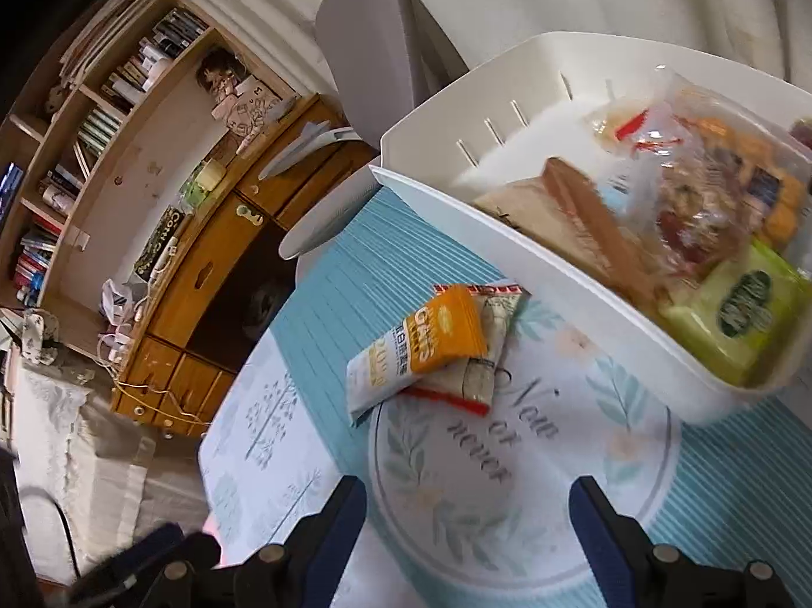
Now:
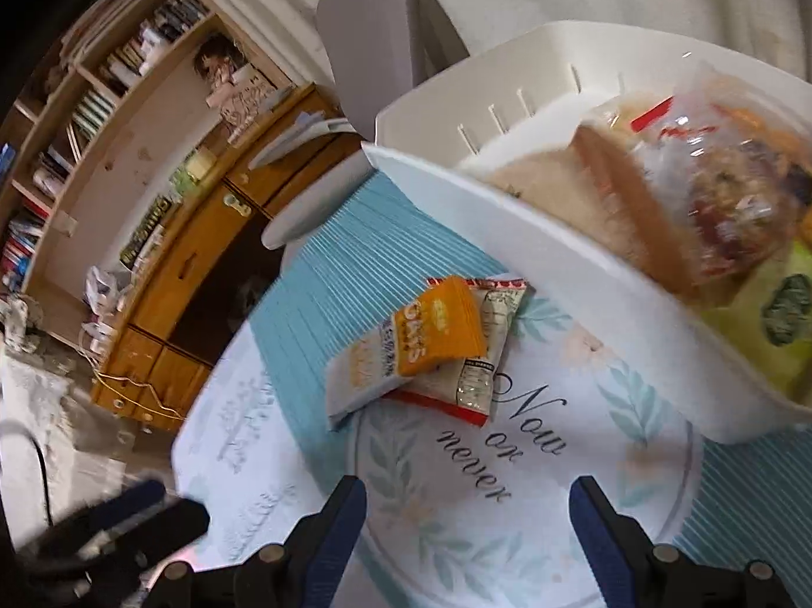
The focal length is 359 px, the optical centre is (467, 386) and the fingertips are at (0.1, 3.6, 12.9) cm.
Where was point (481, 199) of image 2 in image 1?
[474, 219]
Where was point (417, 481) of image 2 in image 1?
[430, 466]
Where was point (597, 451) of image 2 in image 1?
[587, 435]
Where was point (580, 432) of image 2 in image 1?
[571, 418]
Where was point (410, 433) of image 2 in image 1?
[422, 424]
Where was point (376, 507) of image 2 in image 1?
[393, 490]
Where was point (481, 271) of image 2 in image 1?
[481, 277]
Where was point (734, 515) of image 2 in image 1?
[712, 491]
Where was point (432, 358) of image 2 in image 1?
[439, 358]
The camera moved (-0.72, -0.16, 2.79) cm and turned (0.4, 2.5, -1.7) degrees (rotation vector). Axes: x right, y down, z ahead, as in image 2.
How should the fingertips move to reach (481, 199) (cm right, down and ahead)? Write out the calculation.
Same point in image 1: (474, 219)
Lens distortion: too large to triangulate
Depth by eye ≈ 13.4 cm
Right of the camera ≈ 0.5 cm
Down from the camera ≈ -7.7 cm
From the fingertips = (right, down, depth) − fingertips = (0.5, -7.7, 13.4) − (0.1, 3.6, 12.9) = (0.4, -11.3, 0.5) cm
Between the fingers? no
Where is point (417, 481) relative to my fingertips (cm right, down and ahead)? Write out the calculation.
Same point in image 1: (430, 466)
Lens distortion: too large to triangulate
Depth by eye ≈ 20.4 cm
Right of the camera ≈ -2.9 cm
Down from the camera ≈ 5.6 cm
From the fingertips = (right, down, depth) − fingertips = (-2.9, 5.6, 20.4) − (0.1, 3.6, 12.9) = (-3.0, 2.0, 7.5) cm
Between the fingers? no
